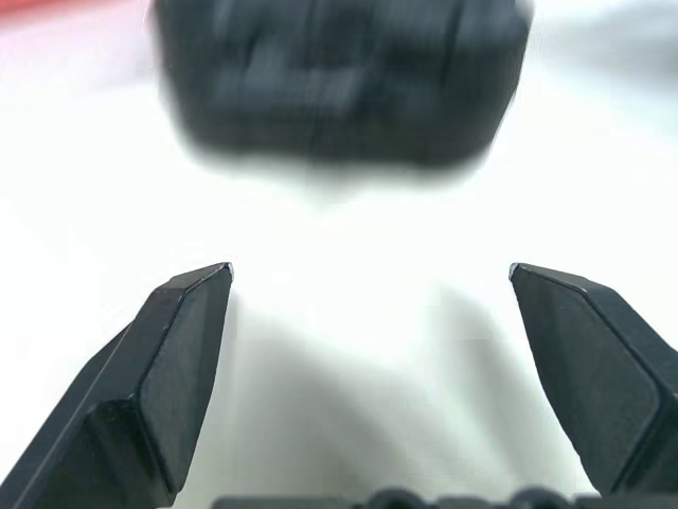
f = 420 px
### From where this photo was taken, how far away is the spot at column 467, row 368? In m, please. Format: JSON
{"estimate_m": 0.118}

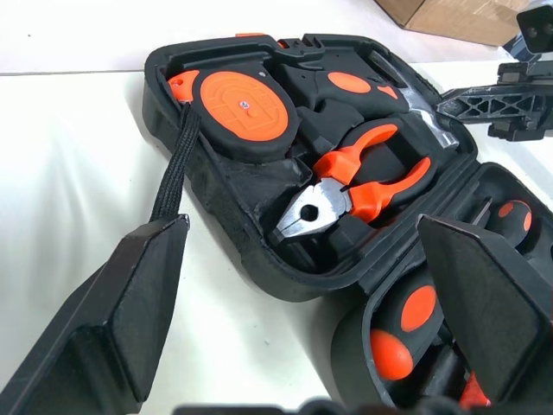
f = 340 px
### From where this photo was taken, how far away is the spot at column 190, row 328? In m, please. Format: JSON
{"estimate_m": 0.137}

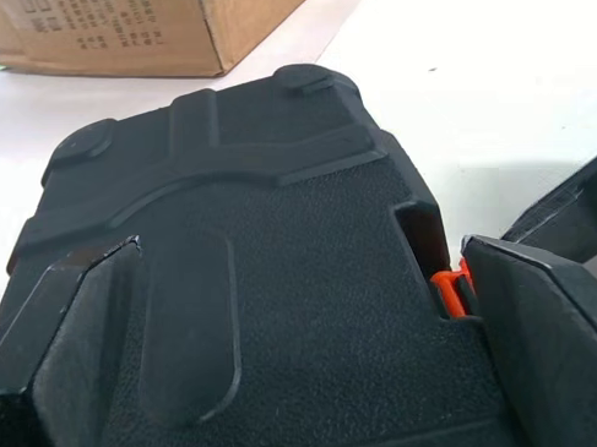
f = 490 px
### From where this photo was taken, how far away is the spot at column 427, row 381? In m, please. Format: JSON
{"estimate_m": 0.090}

